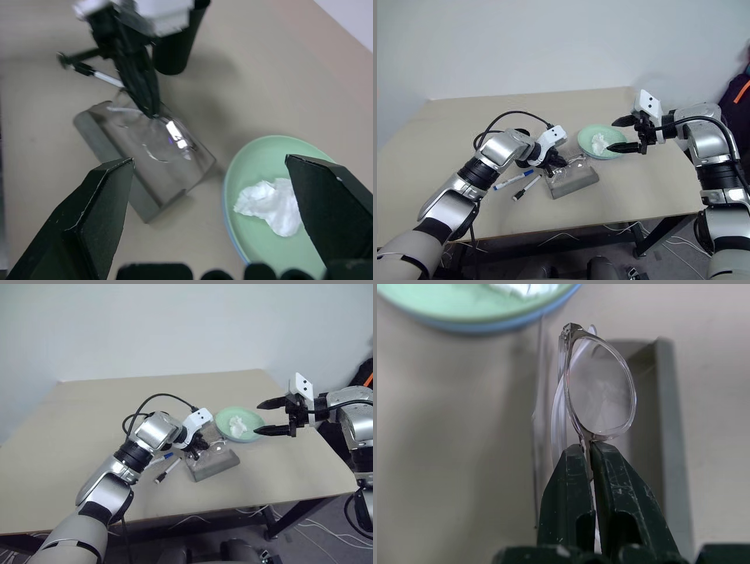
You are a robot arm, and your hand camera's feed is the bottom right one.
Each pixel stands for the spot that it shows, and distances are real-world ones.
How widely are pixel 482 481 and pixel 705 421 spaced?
0.17 meters

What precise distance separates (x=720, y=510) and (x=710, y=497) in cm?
1.1

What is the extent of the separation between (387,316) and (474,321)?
0.262 feet

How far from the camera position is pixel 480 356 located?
0.606ft

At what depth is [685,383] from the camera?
6.83 inches

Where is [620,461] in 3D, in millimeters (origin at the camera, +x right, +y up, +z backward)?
(19, -12, -78)

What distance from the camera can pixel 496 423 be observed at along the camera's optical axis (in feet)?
0.56

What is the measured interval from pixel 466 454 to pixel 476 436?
0.049ft

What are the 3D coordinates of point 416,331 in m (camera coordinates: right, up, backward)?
(-0.122, 0.079, -0.189)

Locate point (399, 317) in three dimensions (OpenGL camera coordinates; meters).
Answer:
(-0.138, 0.091, -0.191)

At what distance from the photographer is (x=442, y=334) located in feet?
0.62

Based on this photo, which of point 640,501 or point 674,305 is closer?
point 640,501

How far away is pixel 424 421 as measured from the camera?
172 mm

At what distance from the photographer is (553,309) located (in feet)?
0.63

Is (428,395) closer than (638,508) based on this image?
No

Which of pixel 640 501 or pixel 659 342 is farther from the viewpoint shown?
pixel 659 342

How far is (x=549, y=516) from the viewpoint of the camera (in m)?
0.06

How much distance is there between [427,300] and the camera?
17.7cm

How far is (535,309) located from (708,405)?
0.15m

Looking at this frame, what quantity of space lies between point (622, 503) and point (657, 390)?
4.49 inches

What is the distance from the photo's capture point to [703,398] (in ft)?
0.57
